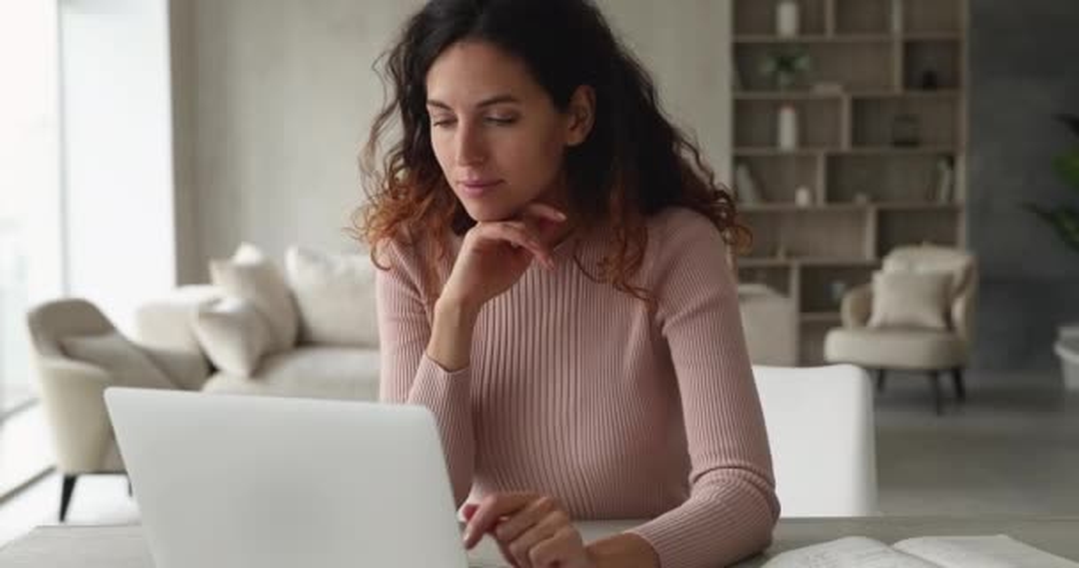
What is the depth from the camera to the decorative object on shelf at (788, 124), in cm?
835.9
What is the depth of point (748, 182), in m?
8.469
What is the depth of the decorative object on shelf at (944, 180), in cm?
844.5
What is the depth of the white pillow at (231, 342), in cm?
542.6
